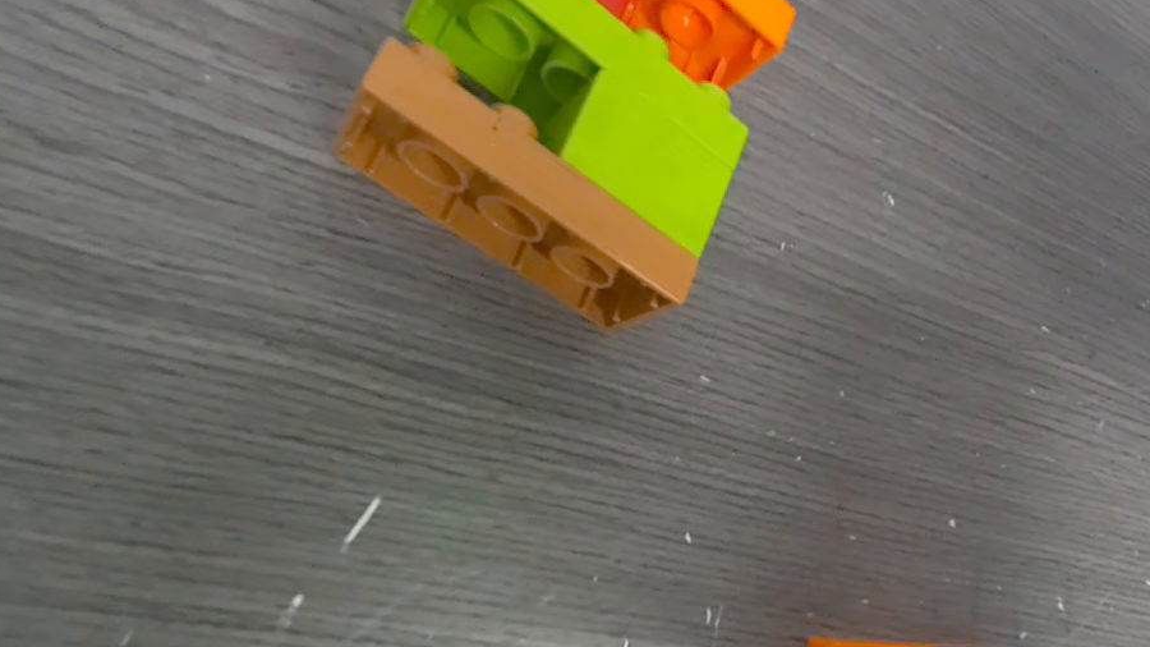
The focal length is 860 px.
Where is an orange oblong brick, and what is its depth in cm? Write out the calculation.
Location: (447, 152)
Opposite edges: (361, 86), (685, 297)
Apparent size = √((685 - 361)² + (297 - 86)²) = 387 px
Actual size ≈ 6.3 cm
Depth = focal length · actual size / apparent size = 860 · 6.3 / 387 = 14.0 cm
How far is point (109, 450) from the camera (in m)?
0.14
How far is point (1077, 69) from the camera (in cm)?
28.1
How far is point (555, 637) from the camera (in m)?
0.17
